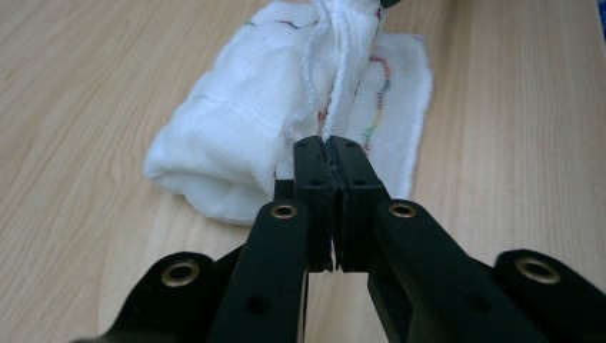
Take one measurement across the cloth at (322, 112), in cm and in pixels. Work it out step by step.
Real size ≈ 14.3 cm
Opposite edges: (176, 112), (423, 112)
Size in the image = 423 - 176 = 247 px
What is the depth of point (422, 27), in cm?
22.6
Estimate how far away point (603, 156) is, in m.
0.166
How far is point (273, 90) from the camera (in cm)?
13.8
